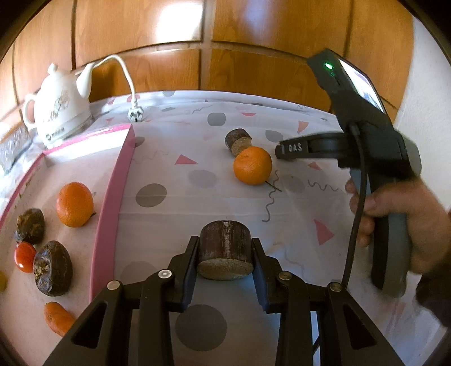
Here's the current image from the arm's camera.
### Can you tell whether the dark cylindrical sugarcane chunk at (226,244) is broader than 2 centimeters?
Yes.

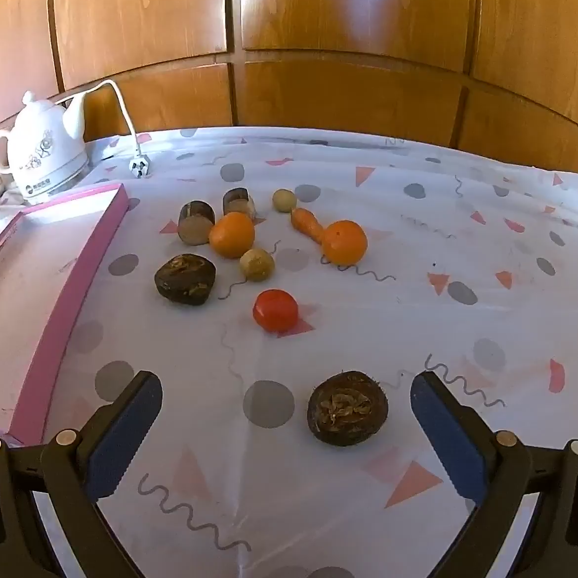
### Can you tell whether the small tan fruit at (258,264) is broader than 5 centimeters?
No.

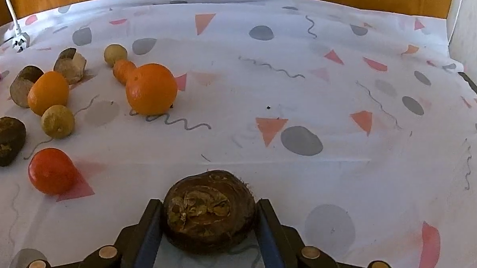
### Can you tell whether the orange at (151,85) is broader than 2 centimeters?
Yes.

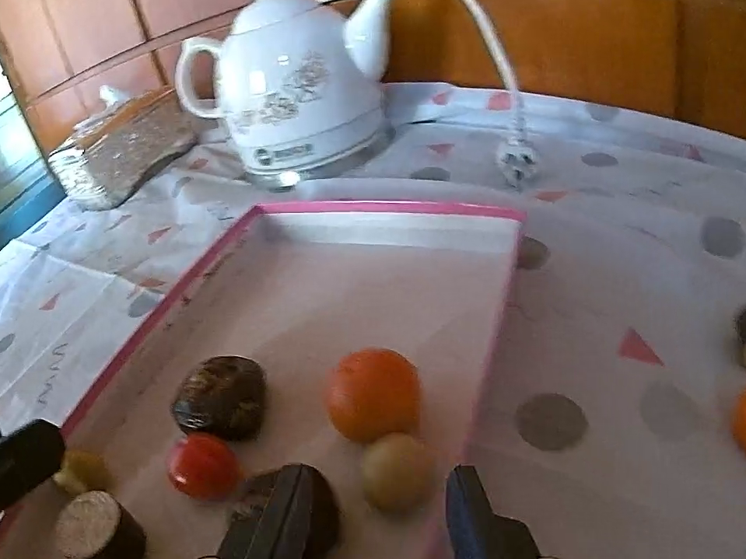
### Can you tell whether the small tan round fruit at (397,469) is broader than 1 centimeter?
Yes.

